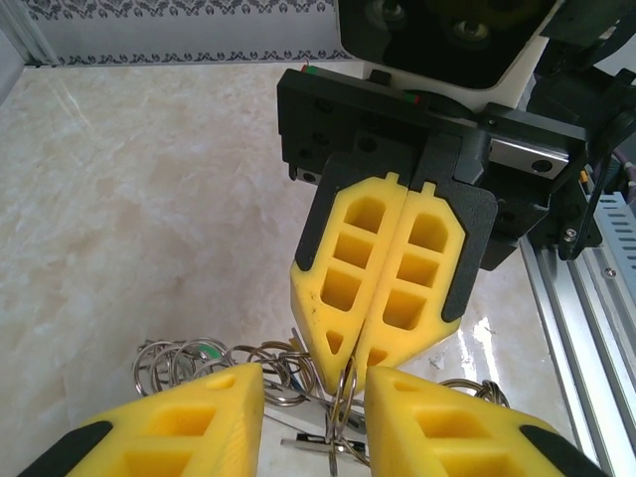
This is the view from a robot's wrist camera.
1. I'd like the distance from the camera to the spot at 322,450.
The spot at 322,450 sits about 317 millimetres away.
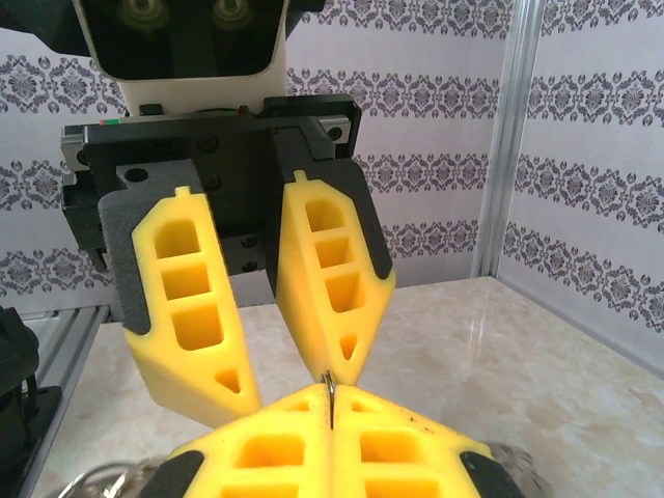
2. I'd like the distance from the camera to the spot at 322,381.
The spot at 322,381 sits about 106 millimetres away.
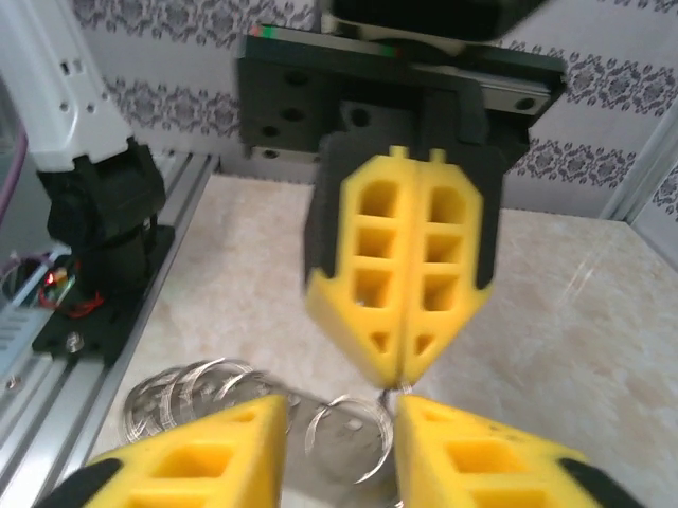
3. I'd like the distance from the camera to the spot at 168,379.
The spot at 168,379 sits about 354 millimetres away.
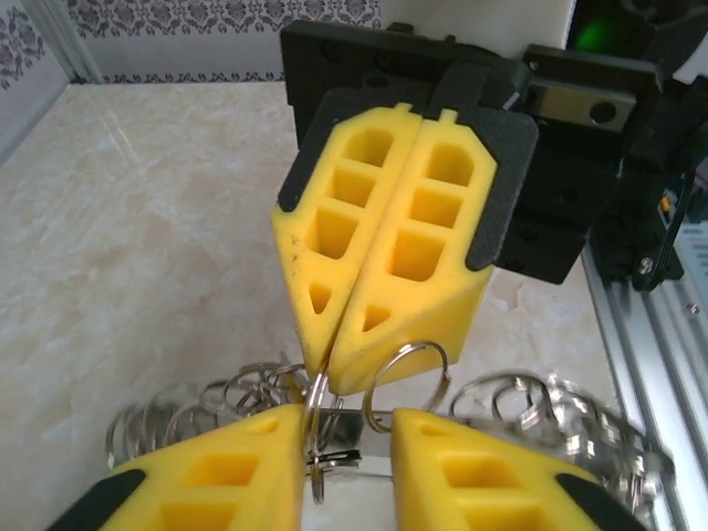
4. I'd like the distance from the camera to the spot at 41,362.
The spot at 41,362 sits about 390 millimetres away.
